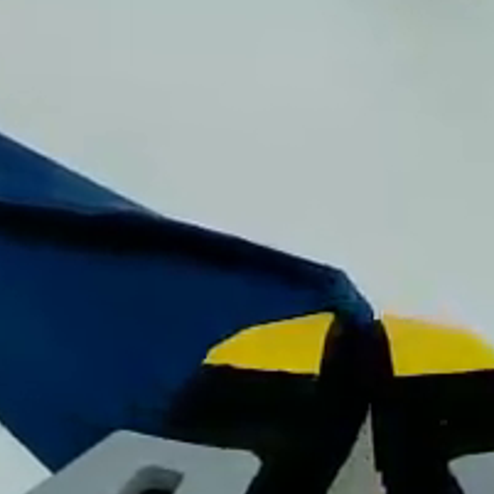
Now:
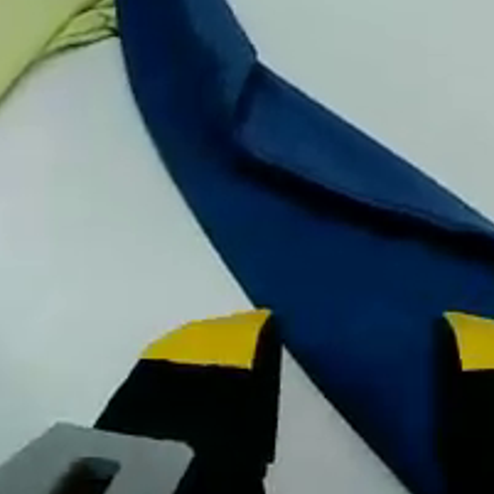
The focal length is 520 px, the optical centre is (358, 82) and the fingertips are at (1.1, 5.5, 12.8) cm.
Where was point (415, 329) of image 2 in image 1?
[62, 330]
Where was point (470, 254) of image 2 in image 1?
[128, 245]
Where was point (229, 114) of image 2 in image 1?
out of view
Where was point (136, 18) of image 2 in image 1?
out of view
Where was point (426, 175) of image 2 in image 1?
[65, 168]
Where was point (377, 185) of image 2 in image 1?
[12, 183]
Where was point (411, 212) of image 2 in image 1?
[44, 204]
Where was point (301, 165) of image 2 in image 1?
out of view
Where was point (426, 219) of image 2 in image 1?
[60, 209]
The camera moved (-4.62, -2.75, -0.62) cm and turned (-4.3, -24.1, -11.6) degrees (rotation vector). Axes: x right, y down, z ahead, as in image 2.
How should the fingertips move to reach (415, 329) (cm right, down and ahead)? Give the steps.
In image 1: (62, 330)
Lens distortion: too large to triangulate
Depth by eye ≈ 13.2 cm
Right of the camera ≈ 1.6 cm
Down from the camera ≈ 6.8 cm
Offset = (right, down, depth) − fingertips = (1.6, 6.8, 13.2) − (1.1, 5.5, 12.8) = (0.5, 1.3, 0.4) cm
Between the fingers? maybe
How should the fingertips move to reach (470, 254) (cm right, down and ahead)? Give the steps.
In image 1: (128, 245)
Lens distortion: too large to triangulate
Depth by eye ≈ 15.1 cm
Right of the camera ≈ 3.5 cm
Down from the camera ≈ 5.3 cm
Offset = (right, down, depth) − fingertips = (3.5, 5.3, 15.1) − (1.1, 5.5, 12.8) = (2.4, -0.2, 2.3) cm
Between the fingers? no
